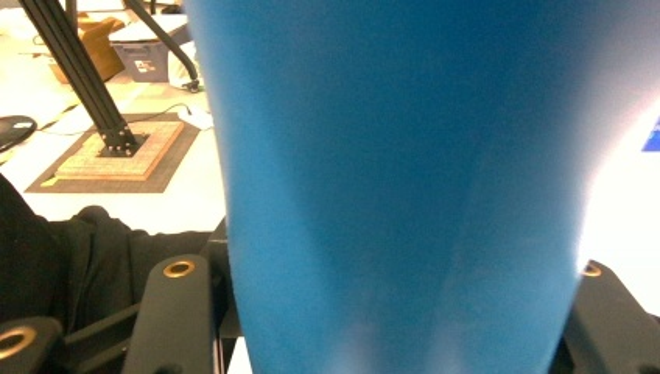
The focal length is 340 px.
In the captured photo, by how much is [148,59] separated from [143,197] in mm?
1223

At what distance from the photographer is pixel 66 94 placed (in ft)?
7.16

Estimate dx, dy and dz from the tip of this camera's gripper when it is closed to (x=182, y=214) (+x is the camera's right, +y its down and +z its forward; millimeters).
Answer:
(-549, 97, 1130)

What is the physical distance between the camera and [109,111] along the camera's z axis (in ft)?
4.81

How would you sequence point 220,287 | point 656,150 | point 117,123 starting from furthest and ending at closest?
point 117,123 → point 656,150 → point 220,287

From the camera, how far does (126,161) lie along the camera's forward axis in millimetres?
1518

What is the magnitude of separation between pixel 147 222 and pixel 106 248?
0.97m

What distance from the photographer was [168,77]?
6.985 feet

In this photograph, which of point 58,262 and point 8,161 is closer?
point 58,262

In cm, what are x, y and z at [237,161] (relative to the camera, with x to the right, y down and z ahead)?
(-1.4, -0.4, 5.0)

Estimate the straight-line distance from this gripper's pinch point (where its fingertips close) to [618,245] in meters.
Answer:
0.24

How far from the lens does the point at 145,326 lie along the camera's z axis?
0.197 ft

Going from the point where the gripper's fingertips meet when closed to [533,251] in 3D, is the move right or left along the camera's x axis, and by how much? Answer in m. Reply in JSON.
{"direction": "right", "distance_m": 0.021}

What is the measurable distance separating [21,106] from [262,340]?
2.81 m

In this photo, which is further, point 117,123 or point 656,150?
point 117,123

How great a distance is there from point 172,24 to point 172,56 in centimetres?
27.2

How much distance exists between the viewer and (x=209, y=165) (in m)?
1.45

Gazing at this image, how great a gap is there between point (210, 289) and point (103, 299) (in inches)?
12.97

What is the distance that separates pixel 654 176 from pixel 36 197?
1.84 m

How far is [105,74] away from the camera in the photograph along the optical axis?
7.389ft

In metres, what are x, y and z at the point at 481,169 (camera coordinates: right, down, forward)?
(0.019, -0.002, 0.042)

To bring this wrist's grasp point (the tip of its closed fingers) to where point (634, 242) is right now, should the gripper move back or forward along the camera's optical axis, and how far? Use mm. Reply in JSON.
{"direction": "forward", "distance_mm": 134}

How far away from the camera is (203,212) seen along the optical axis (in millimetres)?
1238

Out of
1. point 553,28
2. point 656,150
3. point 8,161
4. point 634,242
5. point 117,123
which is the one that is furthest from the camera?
point 8,161

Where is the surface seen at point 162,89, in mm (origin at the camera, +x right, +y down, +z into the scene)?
(-1023, -591, 2061)

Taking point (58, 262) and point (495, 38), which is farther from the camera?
point (58, 262)

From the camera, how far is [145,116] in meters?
1.82
